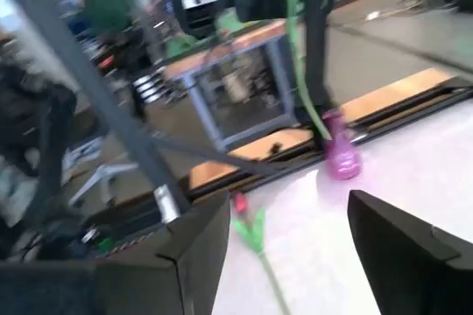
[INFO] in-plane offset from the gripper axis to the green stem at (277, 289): right by 11 mm / down by 307 mm
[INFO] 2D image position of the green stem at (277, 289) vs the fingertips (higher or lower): lower
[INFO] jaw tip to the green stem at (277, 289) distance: 399 mm
